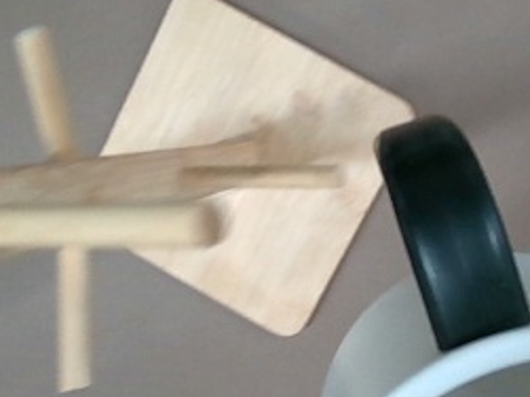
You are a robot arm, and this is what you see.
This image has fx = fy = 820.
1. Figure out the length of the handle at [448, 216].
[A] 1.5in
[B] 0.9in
[A]
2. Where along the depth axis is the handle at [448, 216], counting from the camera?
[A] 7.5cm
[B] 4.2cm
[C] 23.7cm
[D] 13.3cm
[D]
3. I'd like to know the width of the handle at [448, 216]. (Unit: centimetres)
1.6cm.
